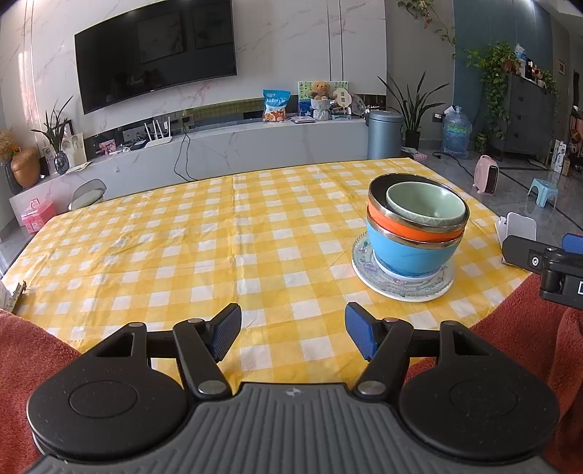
[request] How far apart, point to point, are the surface at (369, 89) and the surface at (434, 182)? A rough figure will do. Answer in a sentence.
[reply] distance from the surface at (369, 89) to the surface at (434, 182) is roughly 2.0 m
[request] The surface at (376, 198) or the surface at (364, 216), which one's closer? Answer in a sentence.
[reply] The surface at (364, 216) and the surface at (376, 198) differ in depth, and the closer of them is the surface at (376, 198).
[request] Let me know the depth of the surface at (369, 89). A rough figure will do. Answer in a sentence.
[reply] Relative to the camera, the surface at (369, 89) sits at a depth of 1.8 m.
[request] Of the surface at (434, 182) and the surface at (522, 198), which has the smaller depth? Answer in a sentence.
[reply] When the surface at (434, 182) and the surface at (522, 198) are compared by distance to the camera, the closer is the surface at (434, 182).
